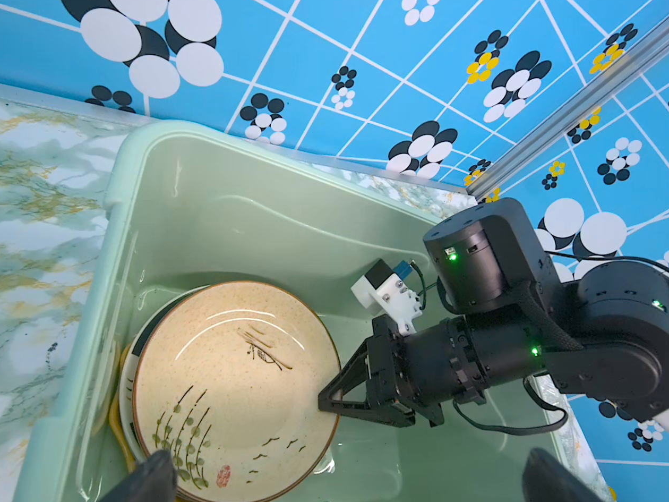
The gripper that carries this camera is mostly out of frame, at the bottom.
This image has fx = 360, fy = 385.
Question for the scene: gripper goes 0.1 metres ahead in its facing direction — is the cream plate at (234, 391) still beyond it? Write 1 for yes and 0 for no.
1

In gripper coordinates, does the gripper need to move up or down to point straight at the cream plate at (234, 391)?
Down.

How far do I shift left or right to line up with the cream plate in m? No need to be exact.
0.10 metres left.

